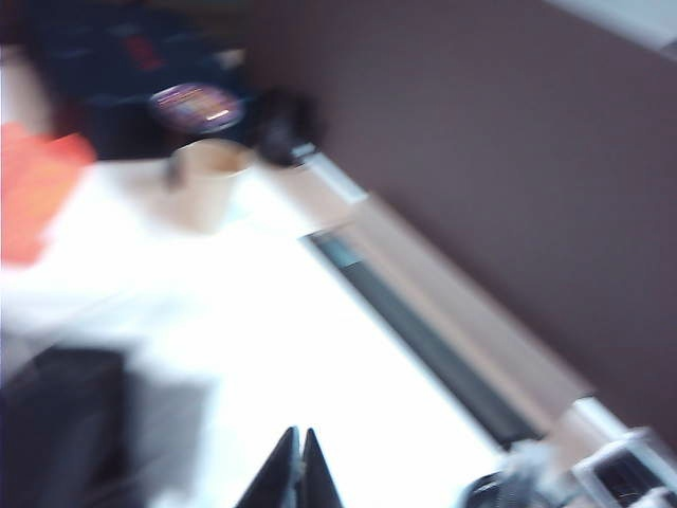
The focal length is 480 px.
How far from the camera would you say point [378, 174] is?
Options: 1057 millimetres | 683 millimetres
-> 683 millimetres
How far from the camera would you say point [262, 363] is?
Options: 271 millimetres | 465 millimetres
-> 465 millimetres
How far from the camera would you say point [647, 170] is?
Options: 214 millimetres | 436 millimetres
-> 436 millimetres
How far from the camera would you say point [239, 163] is?
Options: 352 millimetres | 565 millimetres | 219 millimetres
-> 565 millimetres
How far from the camera would you say point [225, 79] is?
Options: 740 millimetres | 1249 millimetres
-> 740 millimetres
How far from the camera would you say point [655, 145] is?
Options: 427 millimetres | 769 millimetres
-> 427 millimetres
Give me the depth of point [450, 101].
Options: 571 millimetres | 982 millimetres
-> 571 millimetres
how far point [225, 79] from point [239, 163]
Options: 131 millimetres | 244 millimetres
-> 244 millimetres
